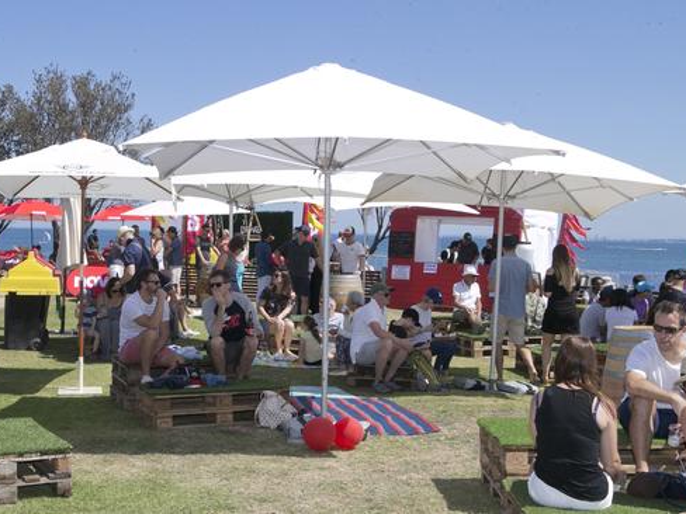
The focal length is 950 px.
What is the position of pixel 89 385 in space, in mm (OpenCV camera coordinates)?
(-2710, 1374, 10133)

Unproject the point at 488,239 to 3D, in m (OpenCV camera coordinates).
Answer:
(3.13, -0.38, 20.57)

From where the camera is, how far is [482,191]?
439 inches

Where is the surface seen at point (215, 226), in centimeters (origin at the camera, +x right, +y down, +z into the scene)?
(-411, -98, 3071)

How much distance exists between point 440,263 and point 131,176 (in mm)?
12044

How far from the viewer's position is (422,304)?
36.7 feet

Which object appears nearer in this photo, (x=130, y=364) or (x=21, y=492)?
(x=21, y=492)

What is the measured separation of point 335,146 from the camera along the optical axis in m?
7.74

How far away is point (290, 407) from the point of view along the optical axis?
825cm

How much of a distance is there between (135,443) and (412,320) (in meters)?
4.30

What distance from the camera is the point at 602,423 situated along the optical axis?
5.26m

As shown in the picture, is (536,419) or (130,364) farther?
(130,364)

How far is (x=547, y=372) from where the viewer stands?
1110cm

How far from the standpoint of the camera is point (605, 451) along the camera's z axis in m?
5.45

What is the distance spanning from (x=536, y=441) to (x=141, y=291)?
4876mm

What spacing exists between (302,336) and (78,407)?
3682 mm

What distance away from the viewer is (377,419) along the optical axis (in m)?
8.44

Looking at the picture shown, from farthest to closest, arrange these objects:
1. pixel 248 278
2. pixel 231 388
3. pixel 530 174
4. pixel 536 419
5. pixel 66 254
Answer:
pixel 248 278 > pixel 66 254 > pixel 530 174 > pixel 231 388 > pixel 536 419

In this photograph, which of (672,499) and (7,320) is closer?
(672,499)

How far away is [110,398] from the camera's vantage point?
9383 millimetres

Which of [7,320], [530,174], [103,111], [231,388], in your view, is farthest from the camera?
[103,111]

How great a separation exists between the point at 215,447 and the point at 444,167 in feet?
12.0

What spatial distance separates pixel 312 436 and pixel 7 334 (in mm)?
7034
